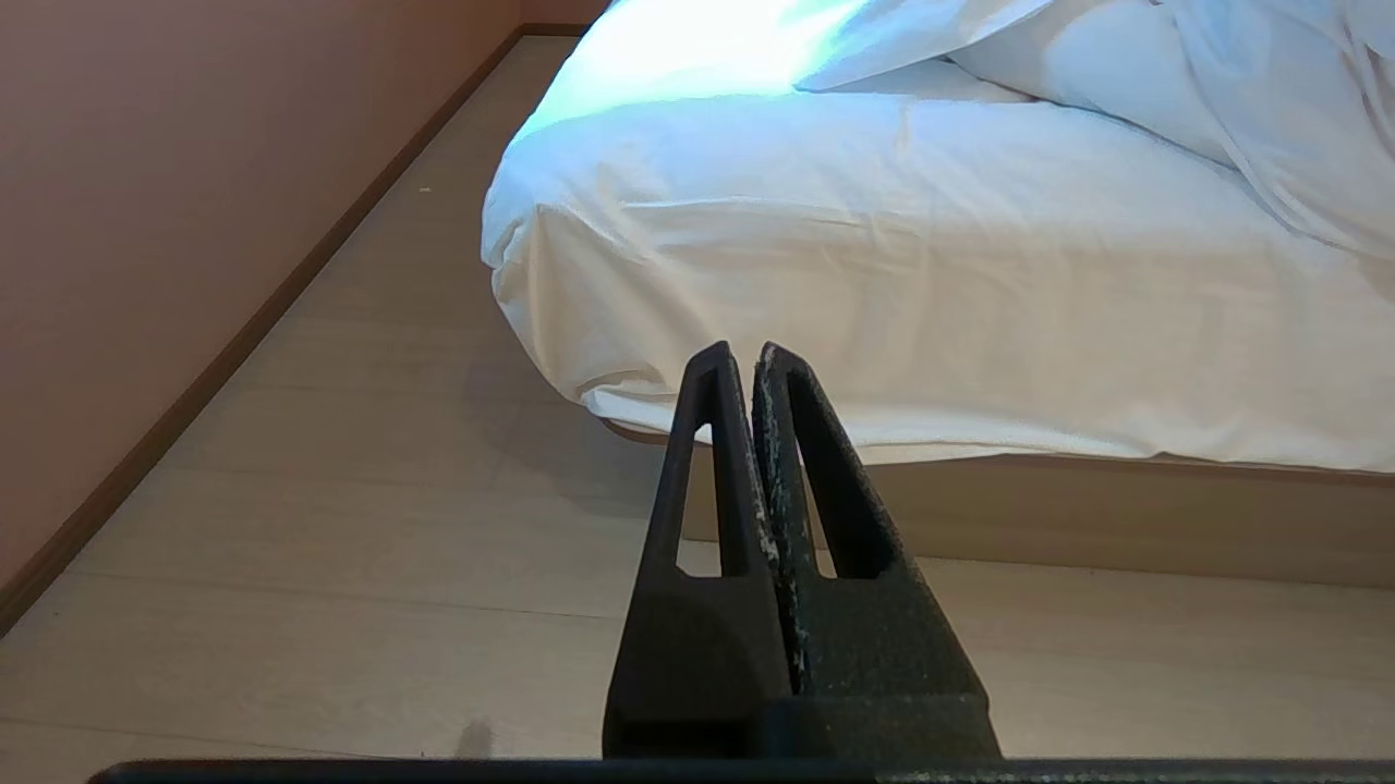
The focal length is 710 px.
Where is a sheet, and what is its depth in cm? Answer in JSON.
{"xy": [1039, 286], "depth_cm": 60.6}
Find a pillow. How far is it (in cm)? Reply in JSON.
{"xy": [894, 34], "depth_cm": 66.5}
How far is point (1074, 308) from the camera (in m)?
0.615
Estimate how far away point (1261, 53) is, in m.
0.541
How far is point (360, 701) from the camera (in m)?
0.849
